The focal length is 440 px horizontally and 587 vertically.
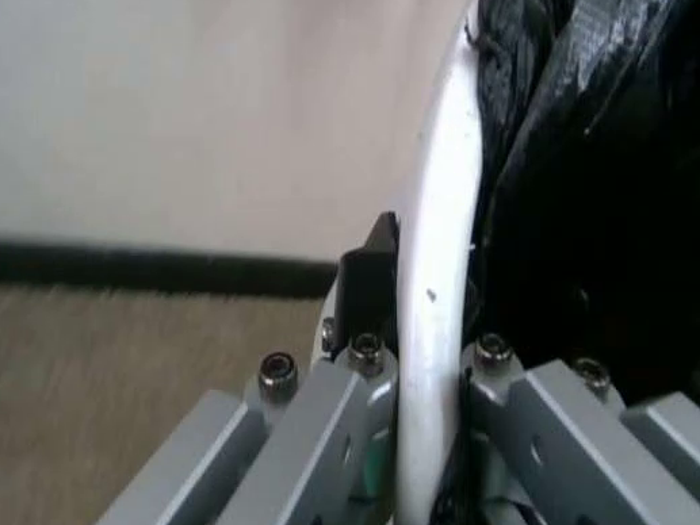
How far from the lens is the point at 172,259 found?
500 mm

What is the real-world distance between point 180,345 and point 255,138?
0.198 metres

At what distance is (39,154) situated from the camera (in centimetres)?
39.5

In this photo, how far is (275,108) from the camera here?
0.426 metres

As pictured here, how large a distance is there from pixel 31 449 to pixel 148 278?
0.534ft

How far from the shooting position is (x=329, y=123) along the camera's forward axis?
45.1cm

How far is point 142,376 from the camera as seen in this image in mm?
468

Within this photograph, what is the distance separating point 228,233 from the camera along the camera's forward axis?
505mm

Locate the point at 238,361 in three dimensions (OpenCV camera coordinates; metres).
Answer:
(-0.129, 0.087, 0.520)

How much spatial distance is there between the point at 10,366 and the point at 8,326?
0.035 metres

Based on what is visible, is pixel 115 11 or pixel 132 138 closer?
pixel 115 11

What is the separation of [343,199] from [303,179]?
0.056m

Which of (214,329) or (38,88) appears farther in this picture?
(214,329)

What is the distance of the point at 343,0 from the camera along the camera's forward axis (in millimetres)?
381

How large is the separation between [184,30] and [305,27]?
101mm

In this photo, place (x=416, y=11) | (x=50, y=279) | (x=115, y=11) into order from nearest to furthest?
(x=115, y=11) → (x=416, y=11) → (x=50, y=279)

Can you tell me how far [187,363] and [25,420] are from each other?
145 millimetres

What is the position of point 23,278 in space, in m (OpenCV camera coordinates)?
(-0.338, 0.012, 0.462)

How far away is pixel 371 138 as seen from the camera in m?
0.476

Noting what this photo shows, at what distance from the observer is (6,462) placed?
1.268 ft

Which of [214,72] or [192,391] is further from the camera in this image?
[192,391]

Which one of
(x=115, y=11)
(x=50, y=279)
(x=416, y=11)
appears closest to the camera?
(x=115, y=11)

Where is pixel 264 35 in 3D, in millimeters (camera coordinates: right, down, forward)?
(-75, -149, 382)
